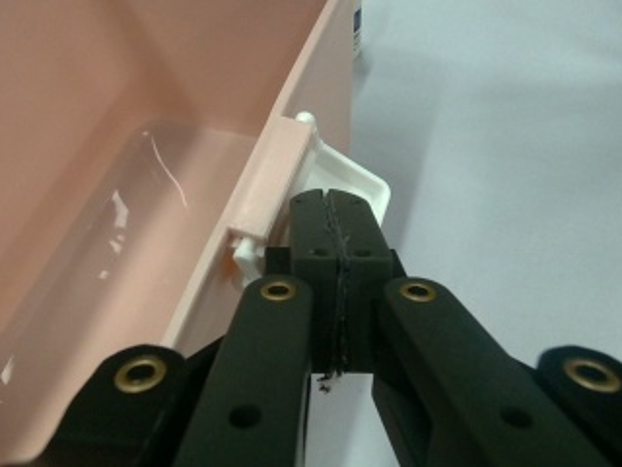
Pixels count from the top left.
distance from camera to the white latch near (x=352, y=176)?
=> Maybe 10.7 centimeters.
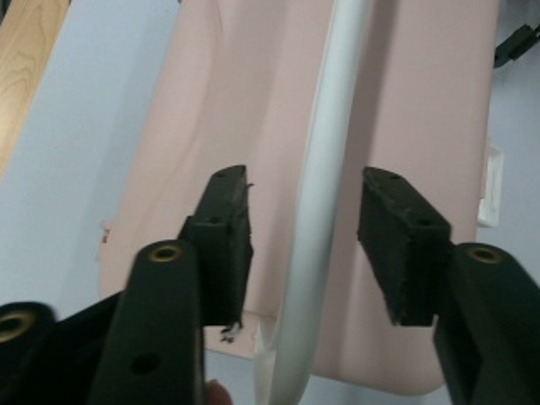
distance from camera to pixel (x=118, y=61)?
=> Maybe 34.5 centimeters.
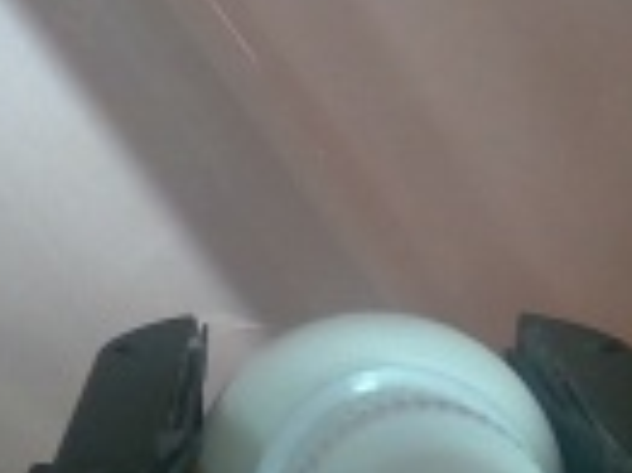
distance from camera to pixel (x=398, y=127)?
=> Maybe 16.9 centimeters.
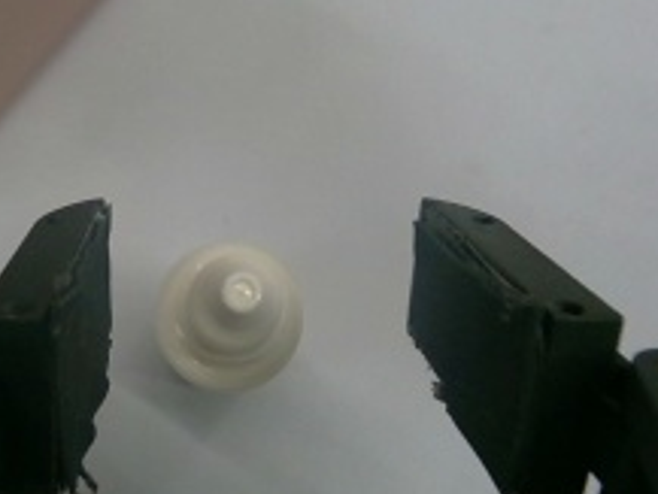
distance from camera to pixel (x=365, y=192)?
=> Maybe 19.9 centimeters.
